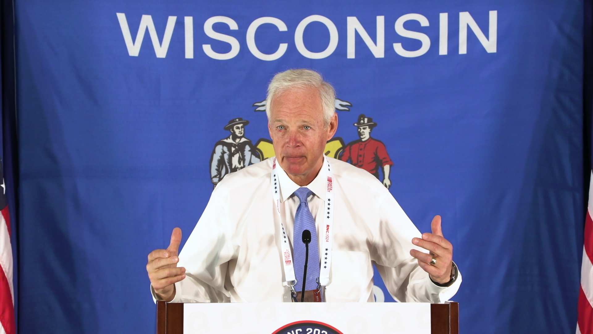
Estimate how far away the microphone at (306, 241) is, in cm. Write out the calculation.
Edge pixels: (304, 229), (303, 301)
Real span across the view ~ 15.6 cm
Span in the image = sqrt((304 - 303)**2 + (301 - 229)**2) = 72 px
Focal length ~ 3930 px
Depth = focal length * real span / span in the image = 3930 * 15.6 / 72 = 851.5 cm
